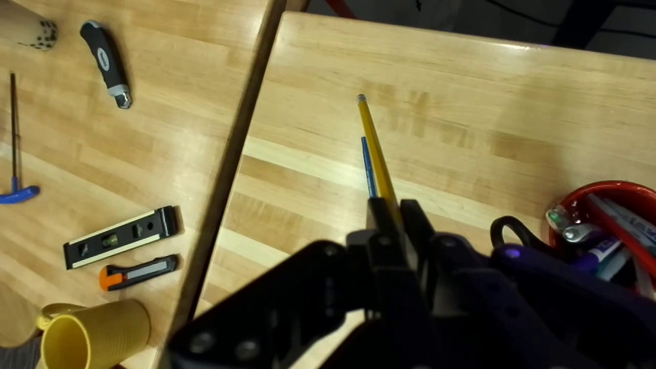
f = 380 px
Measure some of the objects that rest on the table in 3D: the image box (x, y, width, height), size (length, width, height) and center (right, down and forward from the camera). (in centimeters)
- orange black box cutter: [99, 254, 79, 37], [14.6, 3.7, 1.8], [-27.7, 12.9, 55.5] cm

